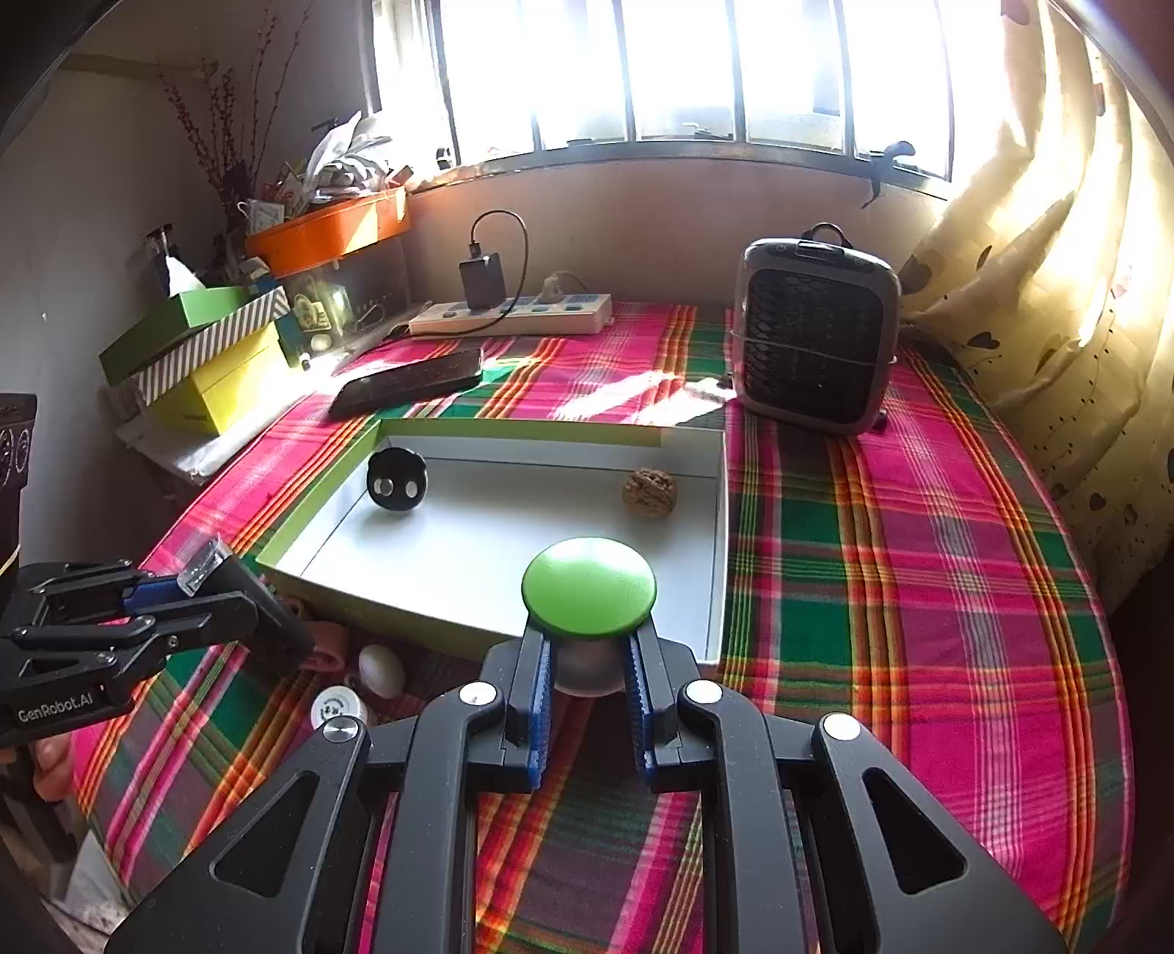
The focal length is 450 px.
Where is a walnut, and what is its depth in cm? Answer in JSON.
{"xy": [650, 492], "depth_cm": 23.8}
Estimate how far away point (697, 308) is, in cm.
52.4
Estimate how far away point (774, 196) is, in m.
0.427
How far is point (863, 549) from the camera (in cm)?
21.8
